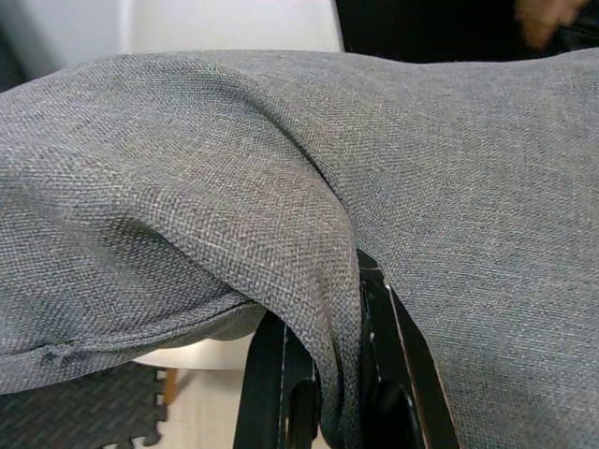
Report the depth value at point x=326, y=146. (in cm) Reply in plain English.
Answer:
Seen from the camera, point x=326, y=146 lies at a depth of 10.7 cm.
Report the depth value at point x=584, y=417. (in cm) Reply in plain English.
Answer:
The camera sees point x=584, y=417 at a depth of 8.5 cm.
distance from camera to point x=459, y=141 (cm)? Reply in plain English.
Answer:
From the viewpoint of this photo, point x=459, y=141 is 12.3 cm away.
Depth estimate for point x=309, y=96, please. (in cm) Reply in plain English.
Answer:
The distance between the lens and point x=309, y=96 is 11.4 cm.
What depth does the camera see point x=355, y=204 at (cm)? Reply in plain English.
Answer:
The distance between the camera and point x=355, y=204 comes out to 11.0 cm.
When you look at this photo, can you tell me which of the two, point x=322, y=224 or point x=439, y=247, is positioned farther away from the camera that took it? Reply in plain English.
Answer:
As for point x=322, y=224 and point x=439, y=247, the farther away is point x=439, y=247.
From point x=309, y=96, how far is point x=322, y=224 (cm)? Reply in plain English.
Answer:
A string stretched from point x=309, y=96 to point x=322, y=224 would measure 5.1 cm.
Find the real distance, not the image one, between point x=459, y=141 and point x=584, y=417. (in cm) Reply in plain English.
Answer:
Going straight from point x=459, y=141 to point x=584, y=417 covers 8.1 cm.
